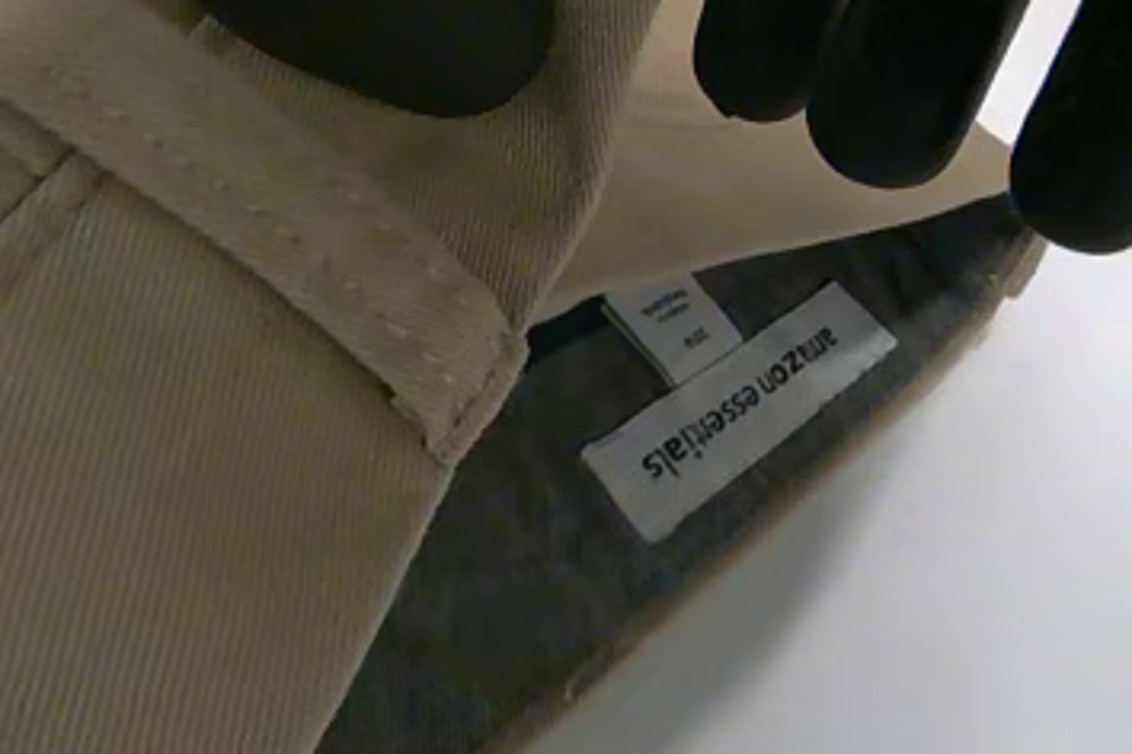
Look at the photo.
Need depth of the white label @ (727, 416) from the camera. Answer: Roughly 20.4 cm from the viewpoint.
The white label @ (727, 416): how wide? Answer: Approximately 1.6 cm.
